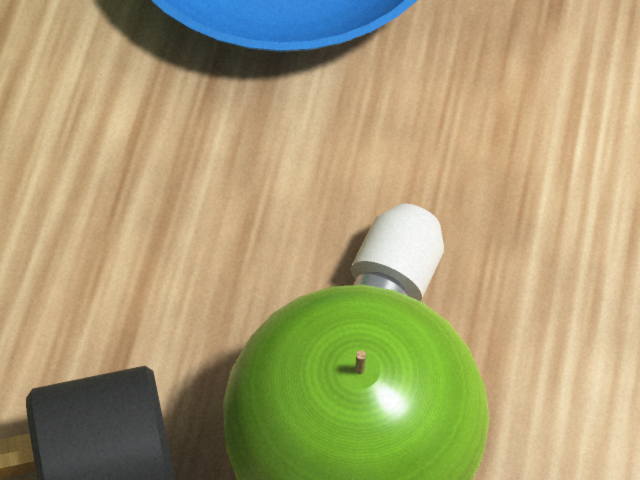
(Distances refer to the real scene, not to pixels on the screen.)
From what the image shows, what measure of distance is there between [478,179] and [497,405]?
0.259 feet

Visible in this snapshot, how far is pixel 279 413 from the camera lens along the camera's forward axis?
0.45 m

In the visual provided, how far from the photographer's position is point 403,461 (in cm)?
44.6

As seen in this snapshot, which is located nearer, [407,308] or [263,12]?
[407,308]

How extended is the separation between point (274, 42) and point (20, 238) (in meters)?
0.10

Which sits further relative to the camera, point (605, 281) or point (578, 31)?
point (578, 31)

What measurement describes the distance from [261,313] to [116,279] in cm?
4.7

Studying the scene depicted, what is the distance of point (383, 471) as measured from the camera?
0.45 meters

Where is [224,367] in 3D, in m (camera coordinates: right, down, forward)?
(-0.029, 0.039, 0.524)

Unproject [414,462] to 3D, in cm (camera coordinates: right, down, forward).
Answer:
(2.5, 5.9, 44.8)

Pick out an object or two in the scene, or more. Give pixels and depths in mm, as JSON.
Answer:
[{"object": "plug", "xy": [400, 251], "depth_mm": 516}]

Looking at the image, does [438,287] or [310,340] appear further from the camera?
[438,287]

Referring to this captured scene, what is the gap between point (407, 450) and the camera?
1.465ft

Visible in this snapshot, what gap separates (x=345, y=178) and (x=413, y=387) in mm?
122

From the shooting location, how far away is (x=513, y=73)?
1.884 feet

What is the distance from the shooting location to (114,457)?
0.47 m

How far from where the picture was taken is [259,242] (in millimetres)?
544

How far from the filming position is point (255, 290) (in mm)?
536
